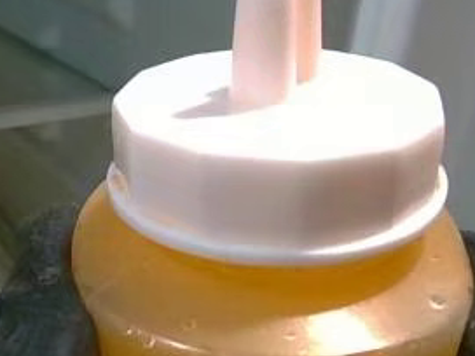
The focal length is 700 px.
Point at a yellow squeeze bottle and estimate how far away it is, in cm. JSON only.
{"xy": [273, 266], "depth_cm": 6.3}
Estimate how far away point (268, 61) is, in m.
0.064
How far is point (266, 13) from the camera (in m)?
0.062
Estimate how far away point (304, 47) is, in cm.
6.6
